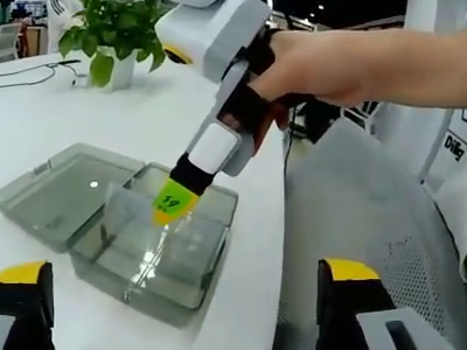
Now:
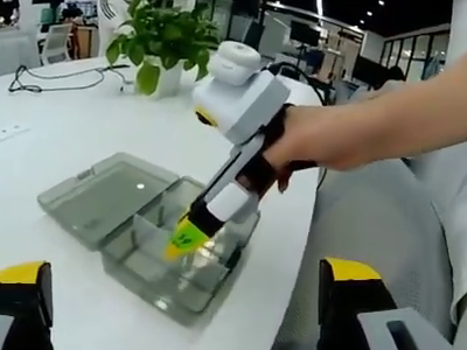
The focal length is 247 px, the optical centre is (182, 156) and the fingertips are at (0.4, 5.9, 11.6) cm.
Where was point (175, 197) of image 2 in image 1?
[144, 185]
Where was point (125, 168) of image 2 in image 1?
[84, 160]
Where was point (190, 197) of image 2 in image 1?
[161, 181]
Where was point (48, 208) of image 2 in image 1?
[4, 208]
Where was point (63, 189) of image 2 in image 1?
[19, 186]
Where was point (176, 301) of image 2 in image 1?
[164, 299]
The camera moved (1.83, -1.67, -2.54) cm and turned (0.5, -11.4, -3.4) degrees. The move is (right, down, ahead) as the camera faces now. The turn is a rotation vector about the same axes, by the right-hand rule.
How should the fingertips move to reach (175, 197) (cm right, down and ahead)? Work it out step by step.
In image 1: (144, 185)
Lens distortion: too large to triangulate
Depth by eye ≈ 32.6 cm
Right of the camera ≈ -0.9 cm
Down from the camera ≈ 5.6 cm
Offset = (right, down, depth) − fingertips = (-0.9, 5.6, 32.6) − (0.4, 5.9, 11.6) = (-1.3, -0.3, 21.0) cm
Between the fingers? no
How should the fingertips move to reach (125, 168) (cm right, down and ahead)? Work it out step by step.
In image 1: (84, 160)
Lens distortion: too large to triangulate
Depth by eye ≈ 36.6 cm
Right of the camera ≈ -8.7 cm
Down from the camera ≈ 1.9 cm
Offset = (right, down, depth) − fingertips = (-8.7, 1.9, 36.6) − (0.4, 5.9, 11.6) = (-9.1, -4.0, 25.0) cm
Between the fingers? no
